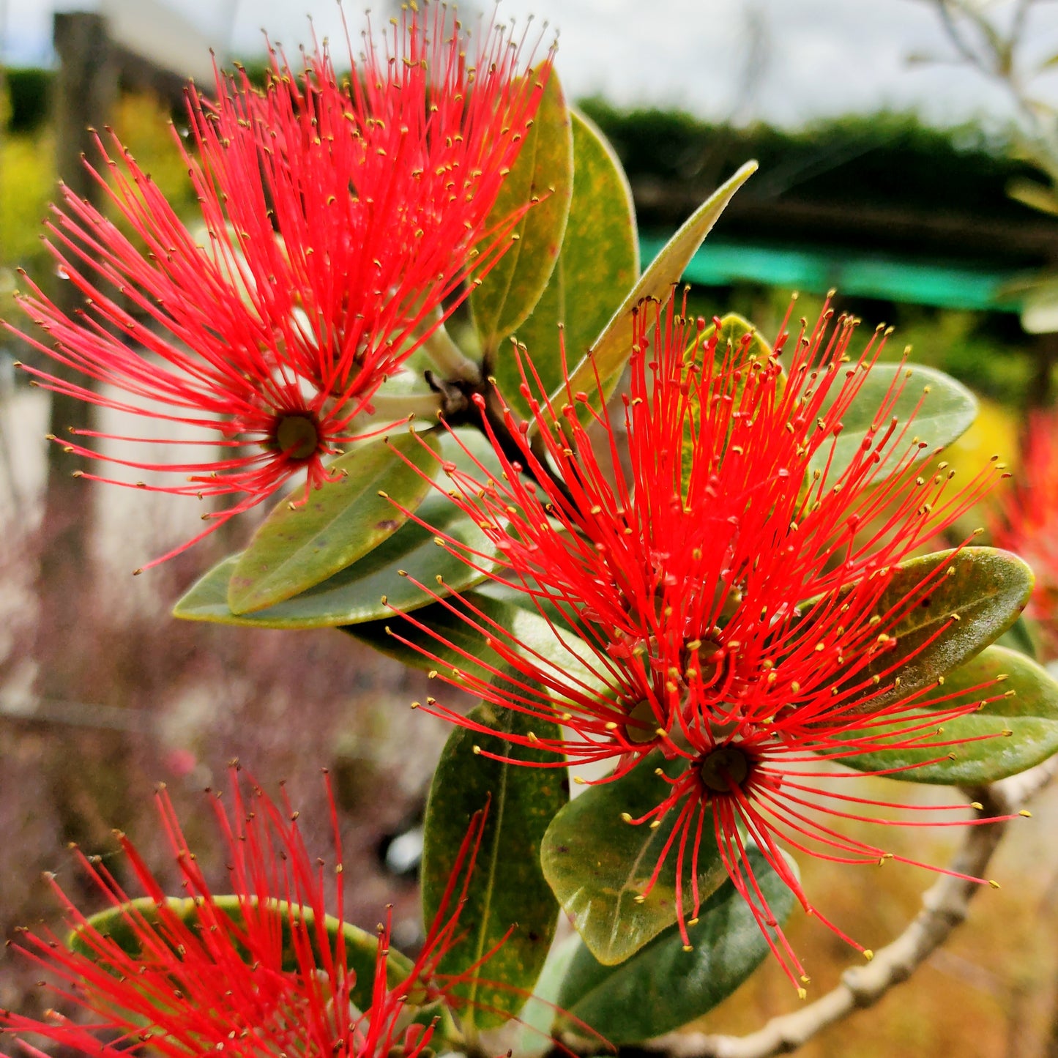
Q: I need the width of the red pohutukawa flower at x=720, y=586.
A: approx. 80 mm
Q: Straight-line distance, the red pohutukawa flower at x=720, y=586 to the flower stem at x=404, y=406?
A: approx. 45 mm
